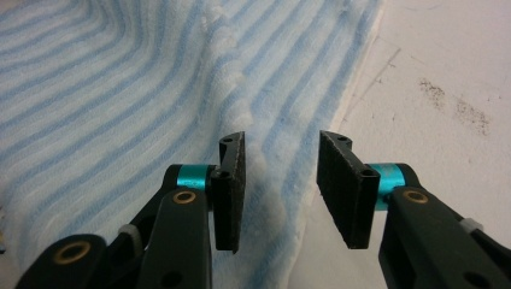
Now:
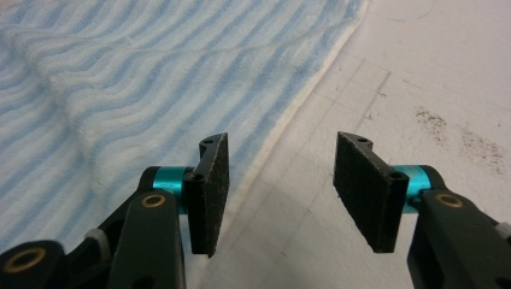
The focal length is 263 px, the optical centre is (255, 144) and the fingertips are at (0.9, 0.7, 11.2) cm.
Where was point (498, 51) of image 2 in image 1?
[495, 43]
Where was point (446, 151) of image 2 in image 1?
[442, 113]
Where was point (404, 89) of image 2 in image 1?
[411, 63]
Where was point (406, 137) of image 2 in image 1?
[410, 100]
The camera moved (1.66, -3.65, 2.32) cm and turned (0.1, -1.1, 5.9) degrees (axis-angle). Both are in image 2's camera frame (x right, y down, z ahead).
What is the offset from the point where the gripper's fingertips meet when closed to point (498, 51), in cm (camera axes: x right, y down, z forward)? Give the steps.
In image 1: (495, 43)
Lens distortion: small
With the camera's turn undone = (495, 43) rotated by (-0.1, 1.1, -5.9) degrees = (492, 17)
Shift in y = 17 - 51 = -34 px
Pixels from centre = 17 - 144 = -127 px
Depth = (focal length × move down - pixels from centre × move ahead) / shift = (263 × (-3.65) - (-127) × 2.32) / (-34) = (-959.95 - (-294.64)) / (-34) = -665.31 / (-34) = 19.6 cm
Right of the camera ≈ 18.3 cm
Down from the camera ≈ -7.0 cm
From the fingertips = (right, down, depth) - fingertips = (18.3, -7.0, 19.6) - (0.9, 0.7, 11.2) = (17.4, -7.7, 8.4) cm
Would the fingertips close on that exact spot? no
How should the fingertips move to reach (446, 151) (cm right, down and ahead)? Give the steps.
In image 1: (442, 113)
Lens distortion: small
With the camera's turn undone = (442, 113) rotated by (-0.1, 1.1, -5.9) degrees = (445, 93)
Shift in y = 93 - 151 = -58 px
Pixels from centre = 93 - 144 = -51 px
Depth = (focal length × move down - pixels from centre × move ahead) / shift = (263 × (-3.65) - (-51) × 2.32) / (-58) = (-959.95 - (-118.32)) / (-58) = -841.63 / (-58) = 14.5 cm
Right of the camera ≈ 10.7 cm
Down from the camera ≈ 0.4 cm
From the fingertips = (right, down, depth) - fingertips = (10.7, 0.4, 14.5) - (0.9, 0.7, 11.2) = (9.8, -0.3, 3.3) cm
Would the fingertips close on that exact spot? no
